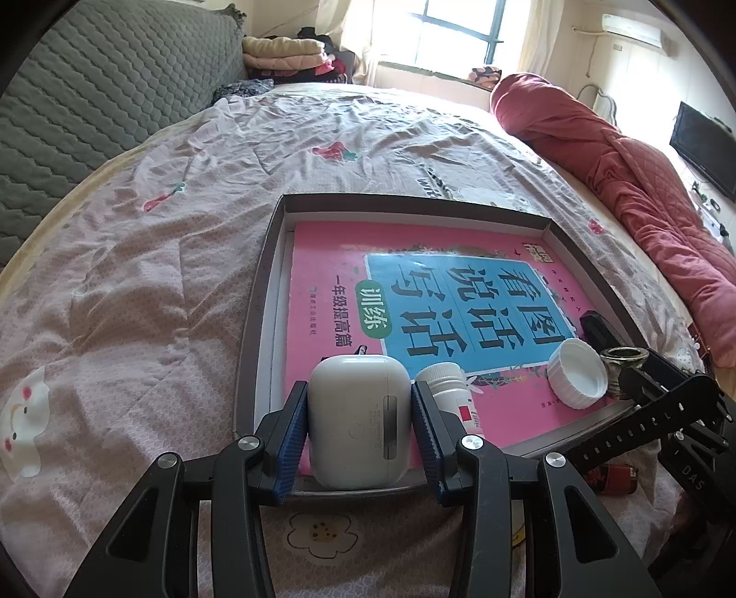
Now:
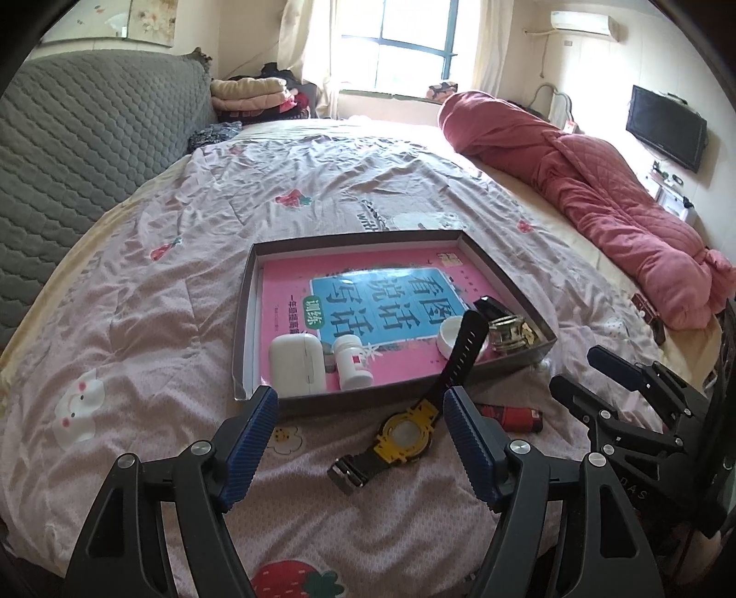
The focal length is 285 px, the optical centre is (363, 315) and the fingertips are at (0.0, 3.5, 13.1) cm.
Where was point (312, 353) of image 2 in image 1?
[398, 398]
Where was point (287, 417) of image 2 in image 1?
[336, 504]
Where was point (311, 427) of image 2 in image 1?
[372, 516]
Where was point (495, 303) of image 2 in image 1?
[606, 323]
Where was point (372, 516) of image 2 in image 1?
out of view
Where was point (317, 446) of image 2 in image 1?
[386, 555]
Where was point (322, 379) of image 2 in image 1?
[407, 449]
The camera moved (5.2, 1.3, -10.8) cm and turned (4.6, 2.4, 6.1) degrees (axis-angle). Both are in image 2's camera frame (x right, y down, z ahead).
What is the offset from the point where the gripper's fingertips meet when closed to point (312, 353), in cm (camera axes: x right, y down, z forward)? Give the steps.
Match in image 1: (398, 398)
Lens distortion: small
Without the rotation = (398, 398) rotated by (-4.6, -2.4, -6.1) degrees = (397, 419)
Shift in x = 397 − 312 = 85 px
Pixels from centre = 397 − 363 = 34 px
Depth = (focal length × move right − pixels from centre × move ahead) / shift = (285 × 5.2 − 34 × (-10.8)) / 85 = (1482 − (-367.2)) / 85 = 1849.2 / 85 = 21.8 cm
Right of the camera = (x − centre x) × depth / focal length = (312 − 363) × 21.8 / 285 = -3.9 cm
Down from the camera = (y − centre y) × depth / focal length = (353 − 315) × 21.8 / 285 = 2.9 cm
Offset = (right, down, depth) − fingertips = (-3.9, 2.9, 21.8) − (0.0, 3.5, 13.1) = (-3.9, -0.6, 8.7) cm
Between the fingers? no
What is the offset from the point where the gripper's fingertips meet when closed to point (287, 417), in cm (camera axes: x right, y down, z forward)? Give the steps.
Match in image 1: (336, 504)
Lens distortion: too large to triangulate
Estimated depth ≈ 20.6 cm
Right of the camera ≈ -5.9 cm
Down from the camera ≈ 7.9 cm
Offset = (right, down, depth) − fingertips = (-5.9, 7.9, 20.6) − (0.0, 3.5, 13.1) = (-5.9, 4.4, 7.5) cm
Between the fingers? no
